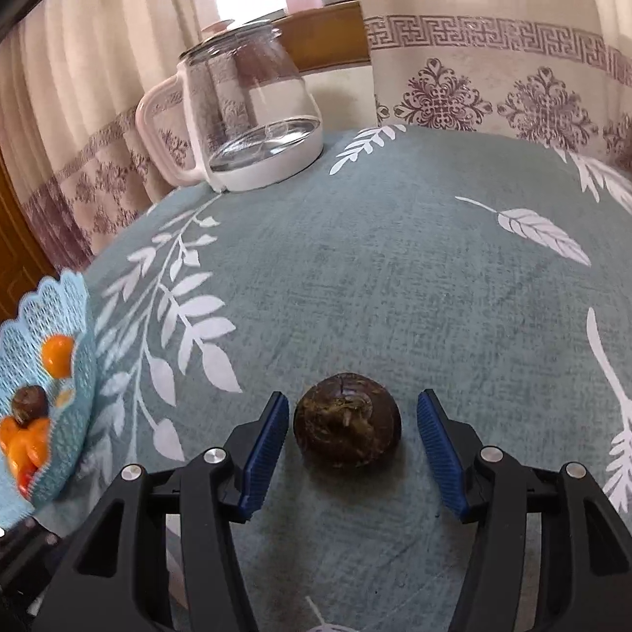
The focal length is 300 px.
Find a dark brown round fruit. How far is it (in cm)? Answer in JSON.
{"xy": [345, 420], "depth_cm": 10.0}
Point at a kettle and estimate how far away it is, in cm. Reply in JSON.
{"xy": [254, 126], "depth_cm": 26.8}
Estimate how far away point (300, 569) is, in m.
0.09
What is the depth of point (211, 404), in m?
0.14
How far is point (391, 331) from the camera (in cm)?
14.6
